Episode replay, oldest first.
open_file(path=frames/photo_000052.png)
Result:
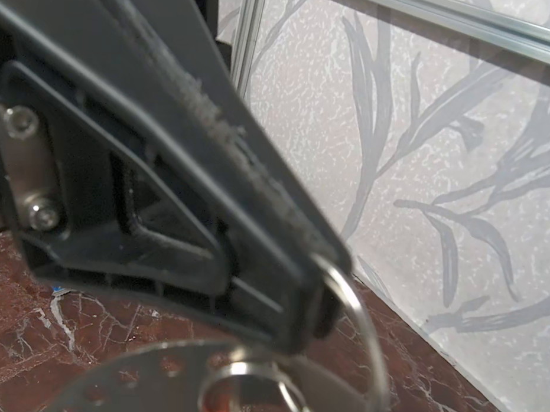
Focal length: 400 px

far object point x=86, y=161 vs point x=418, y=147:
point x=418, y=147
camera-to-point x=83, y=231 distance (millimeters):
88
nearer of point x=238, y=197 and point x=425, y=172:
point x=238, y=197
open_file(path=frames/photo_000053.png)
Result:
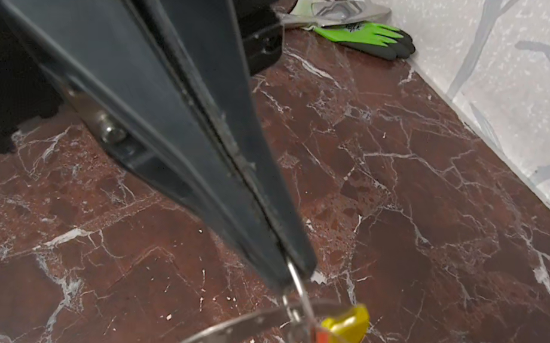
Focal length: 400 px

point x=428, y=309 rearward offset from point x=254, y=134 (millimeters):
344
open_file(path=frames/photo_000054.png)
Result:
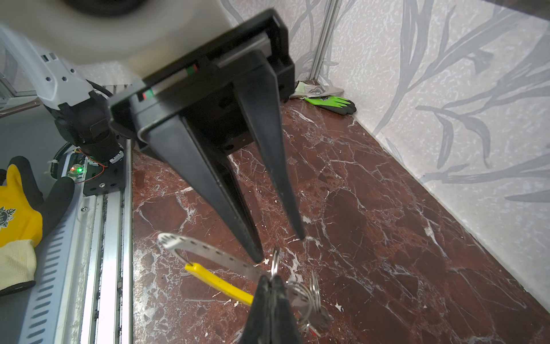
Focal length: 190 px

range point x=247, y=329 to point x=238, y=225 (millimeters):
40
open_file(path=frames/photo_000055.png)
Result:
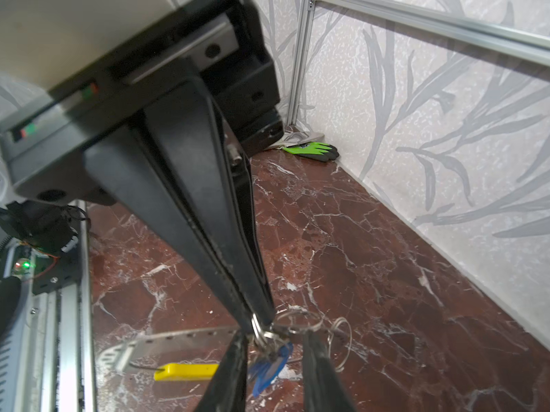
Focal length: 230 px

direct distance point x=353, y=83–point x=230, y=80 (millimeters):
709
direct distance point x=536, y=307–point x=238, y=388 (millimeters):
684
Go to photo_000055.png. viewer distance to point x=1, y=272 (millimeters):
422
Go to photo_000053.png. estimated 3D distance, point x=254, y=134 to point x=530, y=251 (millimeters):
542
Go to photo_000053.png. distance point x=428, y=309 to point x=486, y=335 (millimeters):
70
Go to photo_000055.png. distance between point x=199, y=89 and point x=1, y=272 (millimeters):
616
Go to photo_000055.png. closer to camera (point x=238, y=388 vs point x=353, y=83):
point x=238, y=388
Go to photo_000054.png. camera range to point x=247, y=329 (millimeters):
63
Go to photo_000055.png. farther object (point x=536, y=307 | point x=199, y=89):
point x=536, y=307
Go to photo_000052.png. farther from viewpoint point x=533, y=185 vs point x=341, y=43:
point x=341, y=43
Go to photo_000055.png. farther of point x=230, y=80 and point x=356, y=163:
point x=356, y=163
